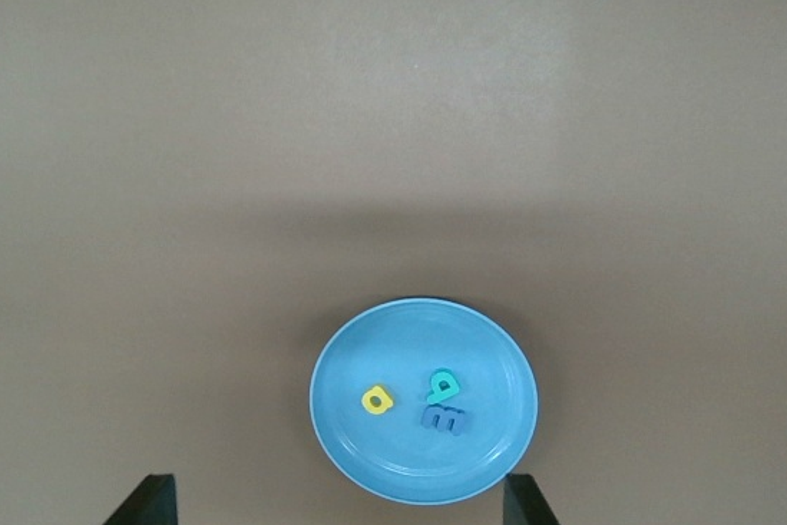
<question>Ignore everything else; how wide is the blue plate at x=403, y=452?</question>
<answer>Roughly 8 inches.</answer>
